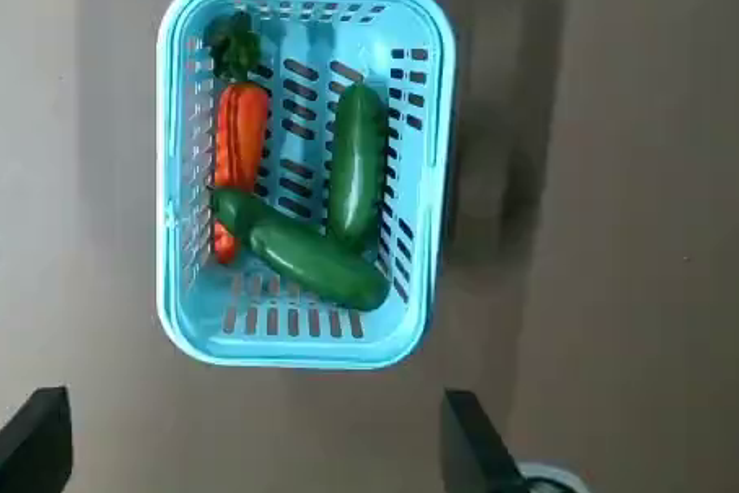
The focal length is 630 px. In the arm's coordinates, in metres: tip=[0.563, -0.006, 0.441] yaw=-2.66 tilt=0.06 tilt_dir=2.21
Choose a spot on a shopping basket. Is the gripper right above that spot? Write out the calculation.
Shopping basket: pixel (420, 179)
Going straight down, the gripper lands at: (283, 153)
Offset right in the picture: about 0.101 m
Offset up in the picture: about -0.002 m
Picture right, in the arm's axes = (cos(yaw), sin(yaw)) = (cos(-2.66), sin(-2.66)) = (-0.886, -0.463)
Picture up, in the arm's axes = (-sin(yaw), cos(yaw)) = (0.463, -0.886)
Move = offset right * picture right + offset up * picture up = 0.101 * (-0.886, -0.463) + (-0.002) * (0.463, -0.886) = (-0.090, -0.045) m
Goal = tip + move = (0.563, -0.006) + (-0.090, -0.045) = (0.473, -0.051) m
Length of the move = sqrt((-0.090)^2 + (-0.045)^2) = 0.101 m
Lined up (within 0.02 m)? 0.101 >= 0.02, so no
